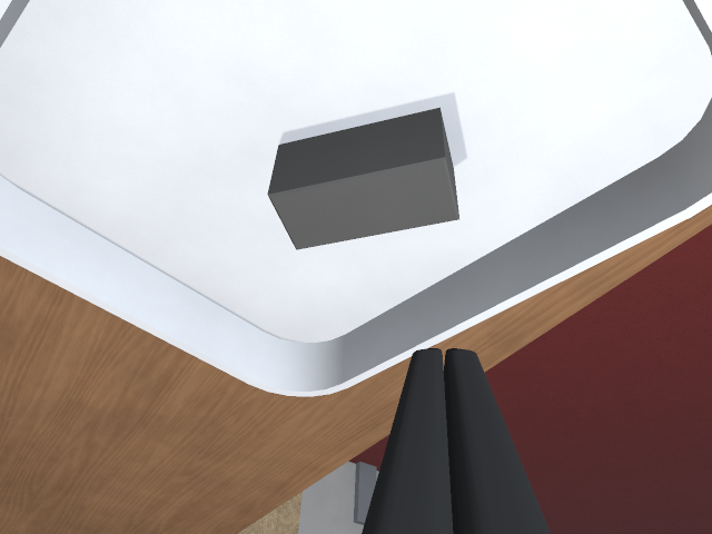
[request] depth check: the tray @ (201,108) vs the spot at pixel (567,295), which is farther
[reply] The spot at pixel (567,295).
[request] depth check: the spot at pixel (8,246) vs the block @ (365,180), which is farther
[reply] The spot at pixel (8,246).
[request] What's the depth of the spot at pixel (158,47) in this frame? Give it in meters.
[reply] About 0.222 m.
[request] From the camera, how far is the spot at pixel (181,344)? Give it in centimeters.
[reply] About 30.3 cm.
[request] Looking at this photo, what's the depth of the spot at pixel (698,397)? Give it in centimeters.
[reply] About 182.4 cm.
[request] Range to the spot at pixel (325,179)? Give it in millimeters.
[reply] About 223 mm.
